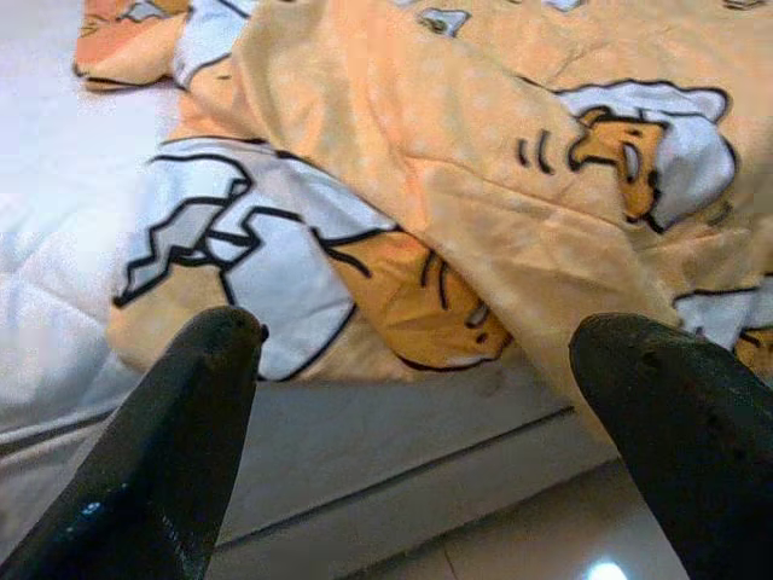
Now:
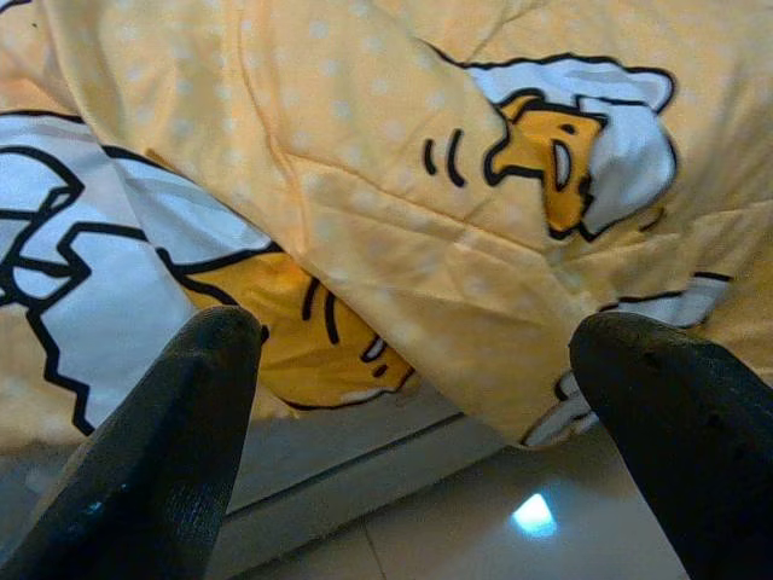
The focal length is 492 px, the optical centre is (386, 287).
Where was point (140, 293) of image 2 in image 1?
[297, 261]
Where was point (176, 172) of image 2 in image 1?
[324, 171]
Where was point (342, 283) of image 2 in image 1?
[454, 253]
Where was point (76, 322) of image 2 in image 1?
[250, 281]
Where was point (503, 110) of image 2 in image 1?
[578, 119]
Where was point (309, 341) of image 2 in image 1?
[425, 305]
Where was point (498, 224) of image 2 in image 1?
[581, 202]
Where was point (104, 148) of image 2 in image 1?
[276, 152]
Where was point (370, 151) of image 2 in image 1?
[474, 150]
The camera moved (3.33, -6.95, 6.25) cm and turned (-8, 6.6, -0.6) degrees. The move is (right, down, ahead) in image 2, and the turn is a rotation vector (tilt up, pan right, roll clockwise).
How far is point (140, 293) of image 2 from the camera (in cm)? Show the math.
Same point in image 1: (297, 261)
Lens distortion: small
With the camera's turn undone = (297, 261) rotated by (8, -6.6, 0.6) degrees = (235, 188)
Disparity in y = 188 - 293 = -105 px
Pixels from centre = 188 - 287 = -99 px
Depth = (focal length × move down - pixels from centre × move ahead) / disparity = (492 × (-6.95) - (-99) × 6.25) / (-105) = (-3419.4 - (-618.75)) / (-105) = -2800.65 / (-105) = 26.7 cm
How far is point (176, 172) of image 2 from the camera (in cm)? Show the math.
Same point in image 1: (324, 171)
Lens distortion: small
With the camera's turn undone = (324, 171) rotated by (8, -6.6, 0.6) degrees = (263, 91)
Disparity in x = 263 - 176 = 87 px
Pixels from centre = 263 - 386 = -123 px
Depth = (focal length × move right - pixels from centre × move ahead) / disparity = (492 × 3.33 - (-123) × 6.25) / 87 = (1638.36 - (-768.75)) / 87 = 2407.11 / 87 = 27.7 cm
